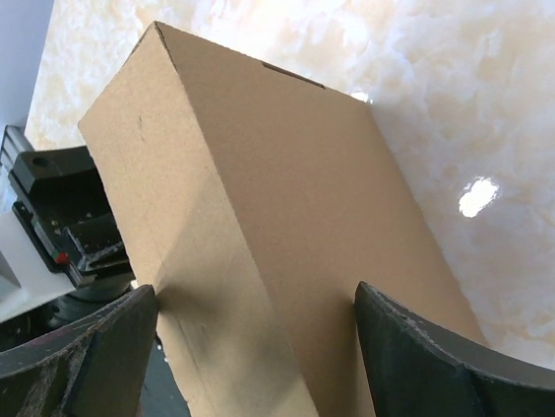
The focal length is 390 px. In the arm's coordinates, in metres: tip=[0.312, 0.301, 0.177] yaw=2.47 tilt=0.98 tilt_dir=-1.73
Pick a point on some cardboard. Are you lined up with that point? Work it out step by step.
Cardboard: at (259, 194)
Going straight down, the gripper lands at: (256, 292)
Offset right in the picture ≈ 0.009 m
Offset up in the picture ≈ 0.037 m
Picture right, in the arm's axes = (cos(yaw), sin(yaw)) = (cos(2.47), sin(2.47)) = (-0.783, 0.622)
Picture up, in the arm's axes = (-sin(yaw), cos(yaw)) = (-0.622, -0.783)
Move = offset right * picture right + offset up * picture up = 0.009 * (-0.783, 0.622) + 0.037 * (-0.622, -0.783) = (-0.030, -0.023) m
New position = tip + move = (0.312, 0.301) + (-0.030, -0.023) = (0.282, 0.278) m
Distance to move = sqrt((-0.030)^2 + (-0.023)^2) = 0.038 m
Lined up (within 0.02 m)? 0.038 >= 0.02, so no
